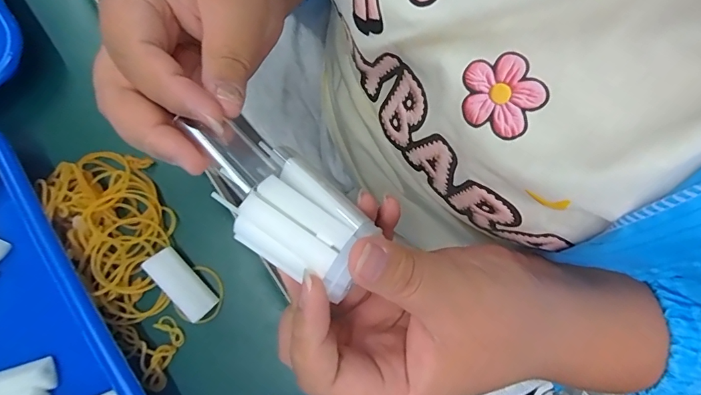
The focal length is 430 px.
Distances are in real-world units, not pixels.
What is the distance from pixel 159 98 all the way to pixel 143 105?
1.3 cm

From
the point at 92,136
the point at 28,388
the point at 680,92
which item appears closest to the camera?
the point at 680,92

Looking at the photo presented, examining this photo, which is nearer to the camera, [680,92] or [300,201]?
[680,92]

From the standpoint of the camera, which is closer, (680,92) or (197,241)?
(680,92)

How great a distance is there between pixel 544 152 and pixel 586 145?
1.5 cm

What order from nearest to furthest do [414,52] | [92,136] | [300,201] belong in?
[300,201], [414,52], [92,136]

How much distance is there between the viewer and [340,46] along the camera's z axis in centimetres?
33.0

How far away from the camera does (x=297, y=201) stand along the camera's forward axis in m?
0.18

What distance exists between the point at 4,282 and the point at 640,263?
0.34 metres

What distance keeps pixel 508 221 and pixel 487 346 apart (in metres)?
0.06

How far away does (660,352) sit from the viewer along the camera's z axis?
0.22 meters

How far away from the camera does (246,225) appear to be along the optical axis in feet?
0.60

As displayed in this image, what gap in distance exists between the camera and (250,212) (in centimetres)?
18.0

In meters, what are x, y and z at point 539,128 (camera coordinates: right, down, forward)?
(0.076, -0.028, 0.172)

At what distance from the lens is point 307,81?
1.334ft

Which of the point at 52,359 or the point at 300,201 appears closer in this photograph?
the point at 300,201

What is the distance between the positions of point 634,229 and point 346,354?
0.12 m

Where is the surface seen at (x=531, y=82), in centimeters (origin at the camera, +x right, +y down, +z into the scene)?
(7.4, -4.7, 17.4)

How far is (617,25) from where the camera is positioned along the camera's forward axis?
15.3 centimetres

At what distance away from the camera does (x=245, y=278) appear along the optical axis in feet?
0.88

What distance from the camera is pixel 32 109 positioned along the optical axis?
29.8 cm

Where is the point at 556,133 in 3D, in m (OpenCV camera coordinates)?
(0.081, -0.025, 0.168)

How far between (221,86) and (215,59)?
16mm
